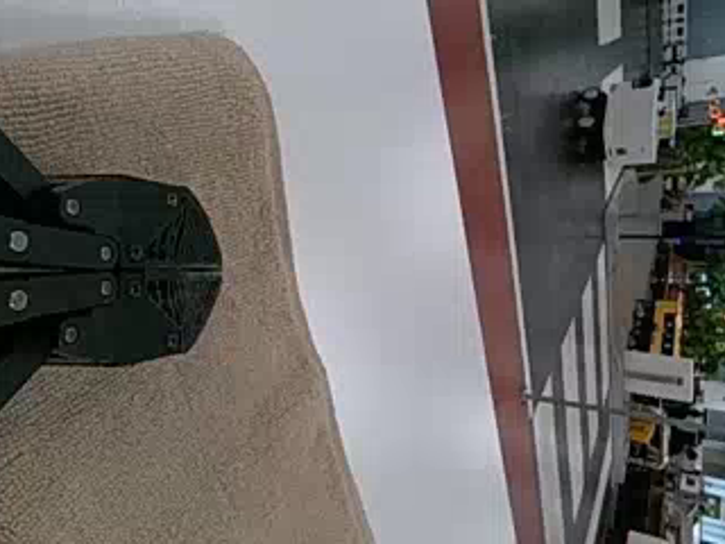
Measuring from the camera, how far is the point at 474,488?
54.5cm

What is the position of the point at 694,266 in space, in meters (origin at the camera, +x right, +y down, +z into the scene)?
(8.206, -0.140, 11.668)

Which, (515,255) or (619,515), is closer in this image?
(515,255)

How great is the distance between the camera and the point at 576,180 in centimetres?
476.1

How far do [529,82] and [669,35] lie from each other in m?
12.109

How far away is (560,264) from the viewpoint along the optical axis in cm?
432.6

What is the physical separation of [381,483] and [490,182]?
2.607 metres

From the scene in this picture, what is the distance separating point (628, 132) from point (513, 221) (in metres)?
2.129

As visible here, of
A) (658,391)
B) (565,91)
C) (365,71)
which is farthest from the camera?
(658,391)

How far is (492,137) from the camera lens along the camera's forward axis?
111.20 inches

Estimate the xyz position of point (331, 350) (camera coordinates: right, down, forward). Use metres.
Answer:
(-0.021, 0.054, 0.339)

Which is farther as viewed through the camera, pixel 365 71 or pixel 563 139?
pixel 563 139

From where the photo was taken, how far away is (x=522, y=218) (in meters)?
3.352

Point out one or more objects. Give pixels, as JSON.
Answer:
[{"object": "towel", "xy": [166, 443]}]

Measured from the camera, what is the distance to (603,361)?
6264 millimetres

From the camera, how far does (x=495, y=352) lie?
117.29 inches

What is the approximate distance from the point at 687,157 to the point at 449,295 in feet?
29.414

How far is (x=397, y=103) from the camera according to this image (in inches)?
15.08
